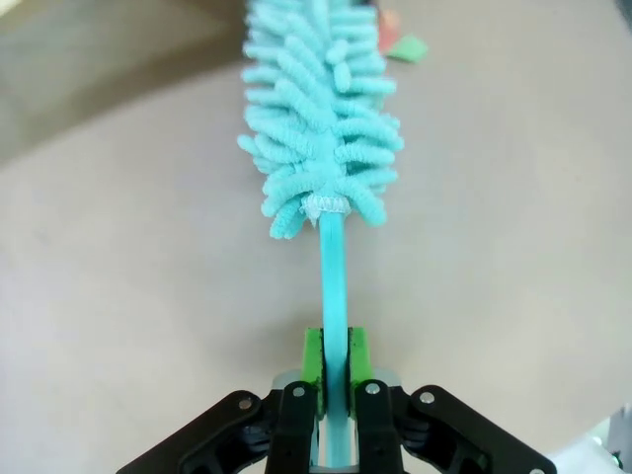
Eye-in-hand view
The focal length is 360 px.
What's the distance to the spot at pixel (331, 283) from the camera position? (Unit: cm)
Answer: Maybe 13.1 centimeters.
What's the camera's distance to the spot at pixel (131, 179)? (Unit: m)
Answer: It's roughly 0.253 meters from the lens.
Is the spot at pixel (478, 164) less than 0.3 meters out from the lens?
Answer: yes
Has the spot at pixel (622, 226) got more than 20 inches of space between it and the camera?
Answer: no
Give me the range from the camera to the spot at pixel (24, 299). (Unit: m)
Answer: Depth: 0.253 meters.
